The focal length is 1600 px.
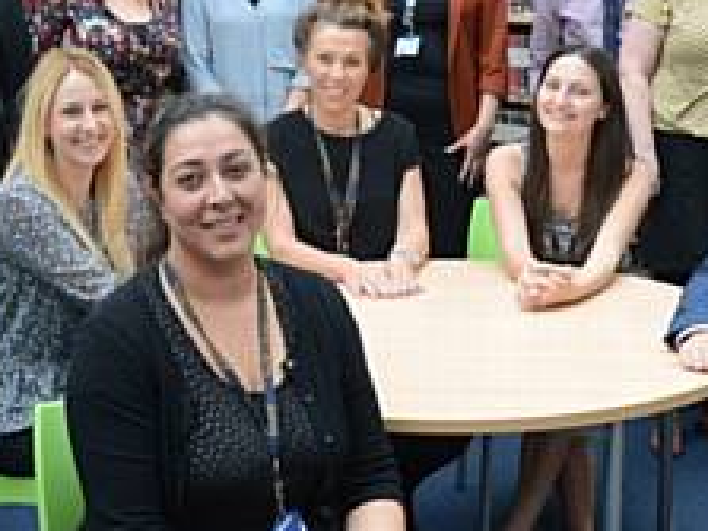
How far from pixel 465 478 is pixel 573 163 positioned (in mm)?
1305

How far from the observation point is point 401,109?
446 centimetres

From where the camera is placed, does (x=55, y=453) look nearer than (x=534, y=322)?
Yes

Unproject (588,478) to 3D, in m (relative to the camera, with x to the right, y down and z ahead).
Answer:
(0.53, 0.48, 3.56)

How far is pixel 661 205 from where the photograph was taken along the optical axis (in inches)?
170

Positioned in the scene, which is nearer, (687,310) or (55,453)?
(55,453)

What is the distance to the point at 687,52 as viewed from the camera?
4158 mm

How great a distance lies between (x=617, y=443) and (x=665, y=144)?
5.80ft

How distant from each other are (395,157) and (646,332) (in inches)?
32.2

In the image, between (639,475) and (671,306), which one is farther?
(639,475)

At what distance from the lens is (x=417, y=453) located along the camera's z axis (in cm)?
345

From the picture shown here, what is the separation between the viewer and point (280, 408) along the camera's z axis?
7.08 ft

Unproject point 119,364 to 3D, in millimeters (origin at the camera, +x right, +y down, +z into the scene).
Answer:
(-300, 126, 2041)

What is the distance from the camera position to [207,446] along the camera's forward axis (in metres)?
2.10

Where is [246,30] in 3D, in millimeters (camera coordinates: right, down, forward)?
(-289, -630, 4294)

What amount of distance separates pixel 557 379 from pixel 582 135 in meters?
0.90

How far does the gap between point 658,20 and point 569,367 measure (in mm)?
1809

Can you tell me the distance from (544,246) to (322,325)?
122 cm

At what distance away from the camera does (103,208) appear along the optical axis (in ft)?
10.2

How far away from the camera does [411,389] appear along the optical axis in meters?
2.50

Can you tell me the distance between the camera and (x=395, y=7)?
4.44 meters

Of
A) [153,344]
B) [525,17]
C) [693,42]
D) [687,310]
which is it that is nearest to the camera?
[153,344]

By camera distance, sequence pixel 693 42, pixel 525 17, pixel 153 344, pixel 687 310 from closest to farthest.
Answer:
pixel 153 344 → pixel 687 310 → pixel 693 42 → pixel 525 17
